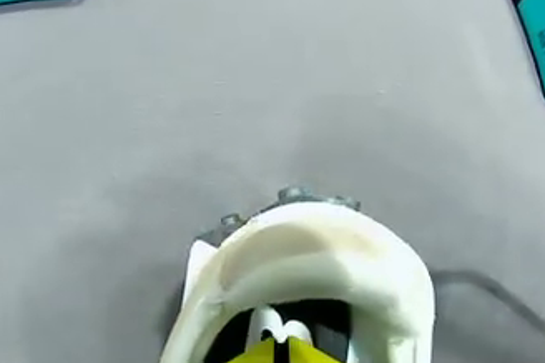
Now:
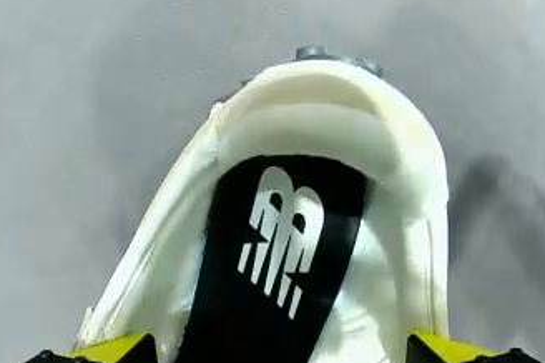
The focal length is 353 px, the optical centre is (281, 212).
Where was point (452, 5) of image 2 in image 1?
[418, 108]
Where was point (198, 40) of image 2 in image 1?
[173, 159]
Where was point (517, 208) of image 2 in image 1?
[496, 297]
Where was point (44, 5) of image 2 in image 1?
[19, 108]
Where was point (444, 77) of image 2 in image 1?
[415, 182]
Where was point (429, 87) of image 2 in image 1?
[401, 194]
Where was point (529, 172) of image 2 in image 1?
[504, 260]
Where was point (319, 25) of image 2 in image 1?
[292, 142]
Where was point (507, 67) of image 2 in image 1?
[474, 161]
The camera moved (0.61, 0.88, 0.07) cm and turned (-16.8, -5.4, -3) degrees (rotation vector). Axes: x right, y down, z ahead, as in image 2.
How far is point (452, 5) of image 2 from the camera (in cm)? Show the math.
Match in image 1: (418, 108)
Lens distortion: too large to triangulate
Estimated depth ≈ 17.5 cm
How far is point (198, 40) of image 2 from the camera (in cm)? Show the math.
Match in image 1: (173, 159)
Lens distortion: too large to triangulate
Estimated depth ≈ 16.9 cm
